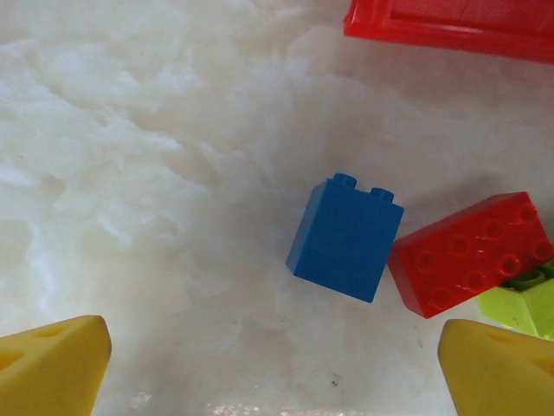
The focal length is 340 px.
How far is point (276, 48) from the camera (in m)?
0.16
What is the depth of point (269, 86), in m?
0.16
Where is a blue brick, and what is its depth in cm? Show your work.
Pixel: (346, 238)
Endpoints: (327, 287), (362, 190)
Size in the image = sqrt((362 - 327)^2 + (287 - 190)^2) = 103 px
Actual size: about 3.8 cm
Distance from the camera = focal length * actual size / size in the image = 340 * 3.8 / 103 = 12.5 cm
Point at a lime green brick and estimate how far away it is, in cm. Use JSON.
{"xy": [519, 307], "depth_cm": 13.6}
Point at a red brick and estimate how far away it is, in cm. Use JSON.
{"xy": [472, 251], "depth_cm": 14.1}
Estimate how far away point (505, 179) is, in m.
0.16
